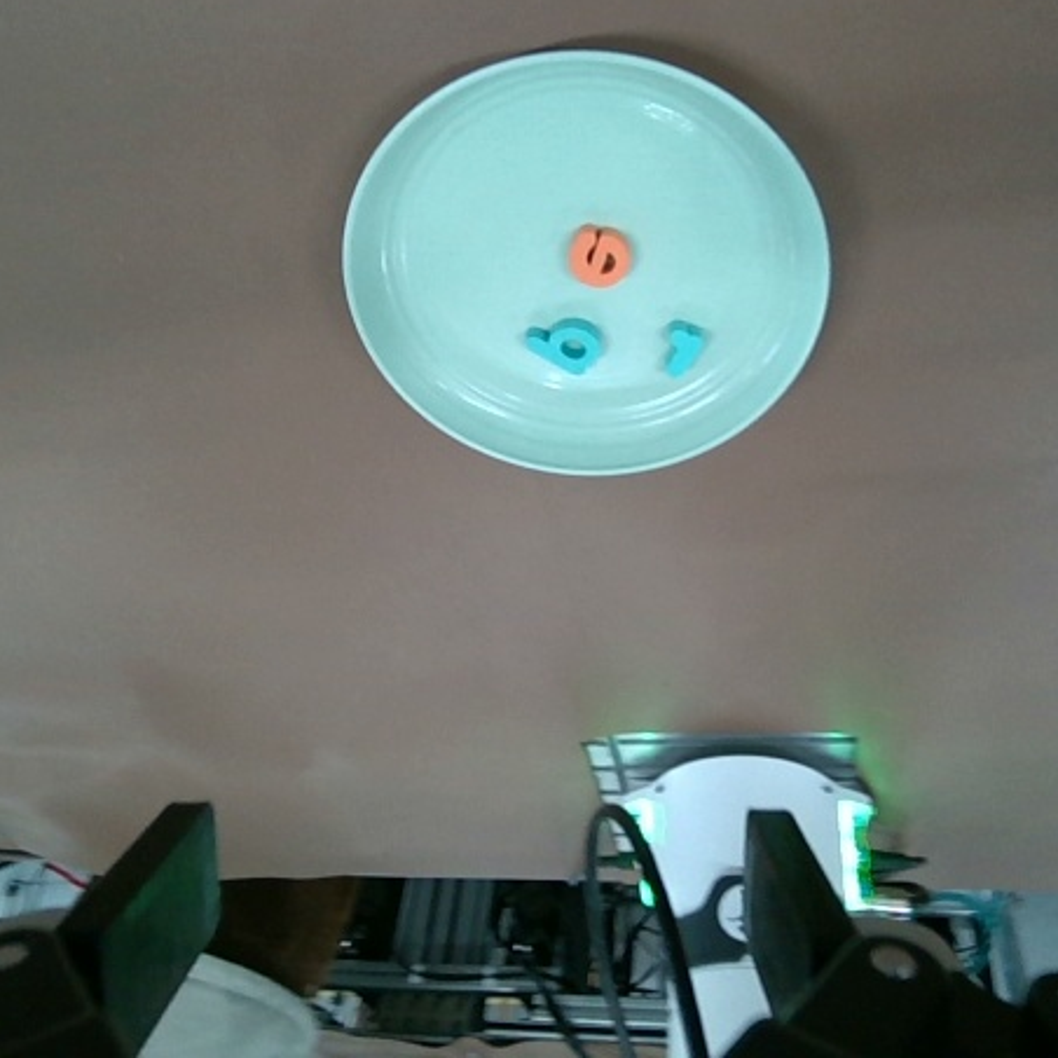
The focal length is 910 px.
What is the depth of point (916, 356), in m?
0.406
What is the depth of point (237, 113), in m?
0.358
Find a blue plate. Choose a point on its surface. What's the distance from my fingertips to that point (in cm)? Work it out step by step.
Where the fingertips would meet: at (489, 829), depth ≈ 16.4 cm
Blue plate: at (539, 146), depth ≈ 35.0 cm
Forward = object depth - fingertip depth = 35.0 - 16.4 = 18.6 cm
Right of the fingertips ≈ 0.7 cm
Down from the fingertips ≈ -19.7 cm
Total distance = sqrt(forward^2 + right^2 + down^2) = sqrt(18.6^2 + 0.7^2 + (-19.7)^2) = 27.1 cm
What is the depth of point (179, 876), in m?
0.135
